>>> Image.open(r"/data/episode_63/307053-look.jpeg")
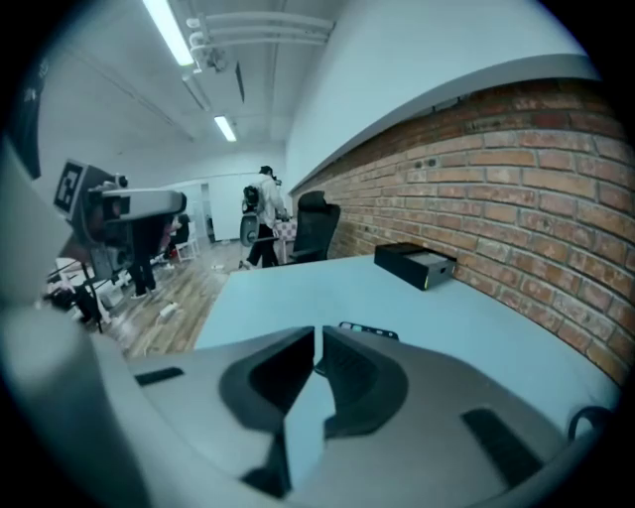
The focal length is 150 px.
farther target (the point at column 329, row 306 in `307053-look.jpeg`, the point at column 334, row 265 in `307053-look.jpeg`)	point at column 334, row 265 in `307053-look.jpeg`
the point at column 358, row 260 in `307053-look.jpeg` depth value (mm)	654
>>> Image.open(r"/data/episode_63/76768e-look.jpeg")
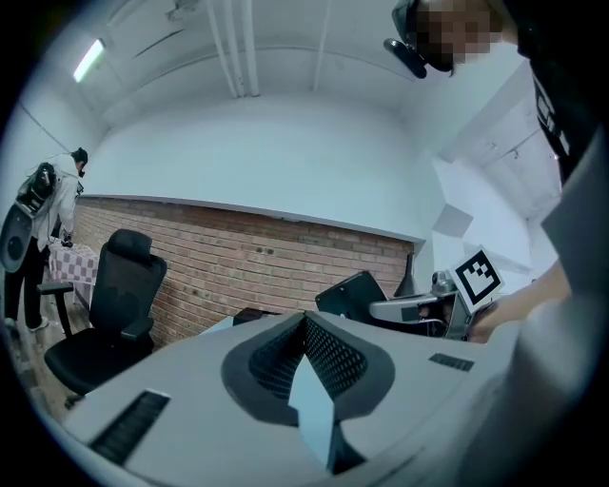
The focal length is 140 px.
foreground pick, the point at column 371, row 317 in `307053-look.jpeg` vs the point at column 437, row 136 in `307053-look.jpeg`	point at column 371, row 317 in `307053-look.jpeg`
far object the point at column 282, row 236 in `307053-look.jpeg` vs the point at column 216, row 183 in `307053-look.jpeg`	point at column 216, row 183 in `307053-look.jpeg`
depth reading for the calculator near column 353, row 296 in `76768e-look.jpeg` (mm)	231
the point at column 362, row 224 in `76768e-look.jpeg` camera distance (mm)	827
